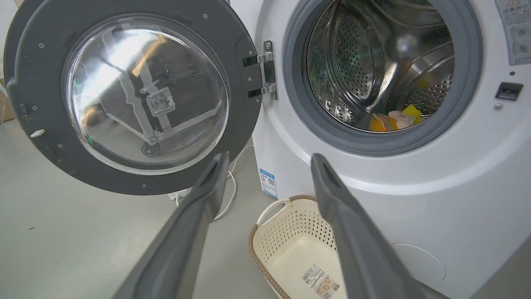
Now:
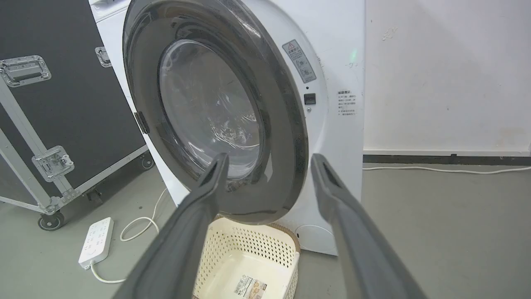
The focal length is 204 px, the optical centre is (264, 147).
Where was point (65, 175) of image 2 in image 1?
[167, 114]
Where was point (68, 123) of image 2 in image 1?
hidden
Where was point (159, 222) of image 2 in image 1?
[236, 177]
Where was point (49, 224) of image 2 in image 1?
[148, 151]
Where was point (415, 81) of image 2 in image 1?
out of view
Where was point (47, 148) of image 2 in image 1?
[157, 86]
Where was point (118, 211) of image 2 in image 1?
hidden
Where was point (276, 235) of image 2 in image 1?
hidden
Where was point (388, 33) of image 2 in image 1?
out of view
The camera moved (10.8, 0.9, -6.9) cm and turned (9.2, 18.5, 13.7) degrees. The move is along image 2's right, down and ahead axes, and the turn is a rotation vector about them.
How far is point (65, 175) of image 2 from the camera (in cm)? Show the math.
Match in image 1: (167, 114)
Lens distortion: too large to triangulate
Depth by eye ≈ 90.3 cm
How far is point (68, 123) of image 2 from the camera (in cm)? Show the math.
Match in image 1: hidden, so can't triangulate
Depth by eye ≈ 91.3 cm
